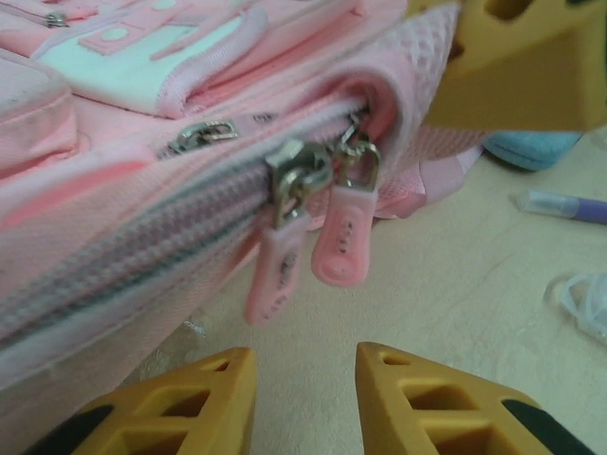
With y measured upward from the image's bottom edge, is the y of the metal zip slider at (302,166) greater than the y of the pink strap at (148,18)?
no

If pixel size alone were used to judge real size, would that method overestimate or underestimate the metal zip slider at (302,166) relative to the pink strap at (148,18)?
overestimate

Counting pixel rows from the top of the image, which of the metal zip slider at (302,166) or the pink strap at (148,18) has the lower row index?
the pink strap

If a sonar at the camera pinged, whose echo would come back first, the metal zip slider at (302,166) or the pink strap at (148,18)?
the metal zip slider

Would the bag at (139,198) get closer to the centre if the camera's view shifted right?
no

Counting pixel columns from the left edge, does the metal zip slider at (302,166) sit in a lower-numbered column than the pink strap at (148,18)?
no

